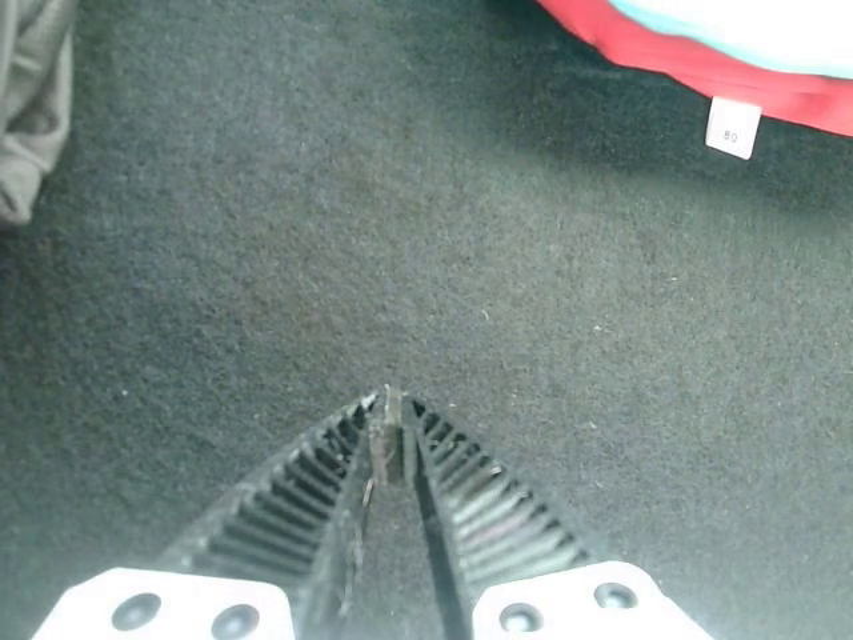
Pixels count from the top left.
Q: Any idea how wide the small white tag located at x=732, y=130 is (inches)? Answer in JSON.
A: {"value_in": 0.6}
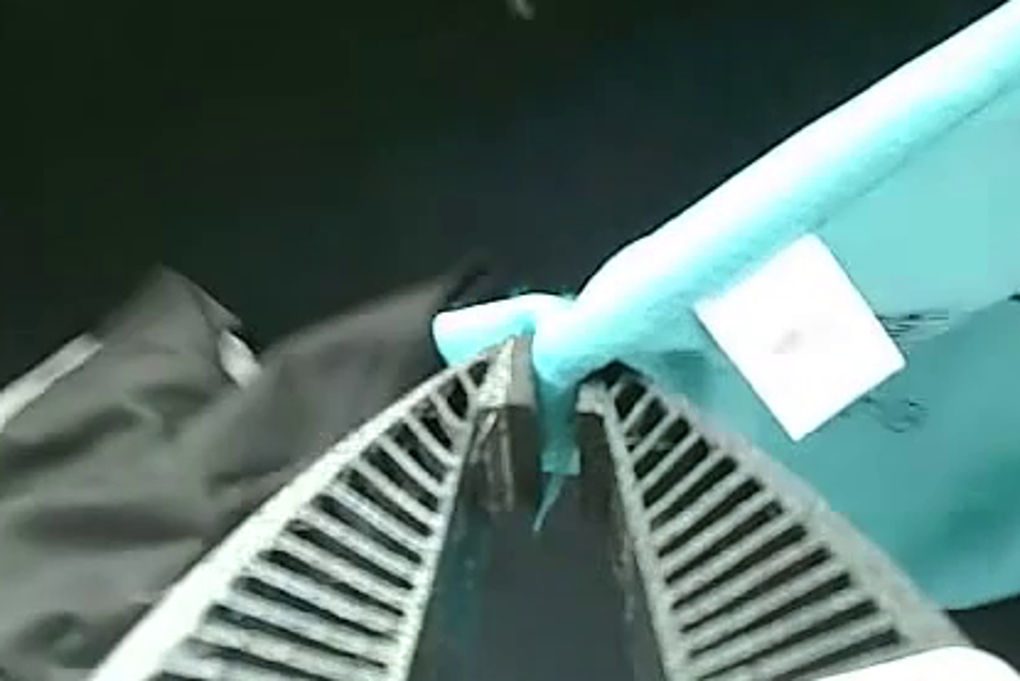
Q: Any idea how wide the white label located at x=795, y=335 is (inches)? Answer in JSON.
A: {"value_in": 0.6}
